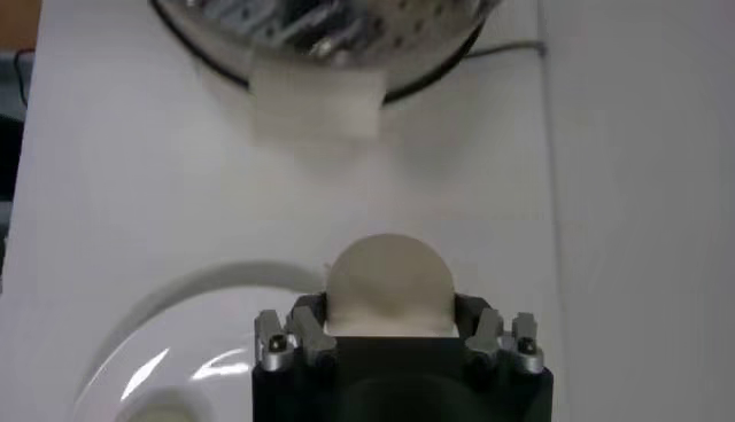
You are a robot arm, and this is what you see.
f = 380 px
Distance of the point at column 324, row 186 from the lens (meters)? 0.455 m
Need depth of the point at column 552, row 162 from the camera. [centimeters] 47.8 cm
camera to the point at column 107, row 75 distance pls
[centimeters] 42.9 cm
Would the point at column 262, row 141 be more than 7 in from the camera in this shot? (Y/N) Y
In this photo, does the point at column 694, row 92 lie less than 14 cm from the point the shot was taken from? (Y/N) N
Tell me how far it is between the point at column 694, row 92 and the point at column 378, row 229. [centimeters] 32.1 cm
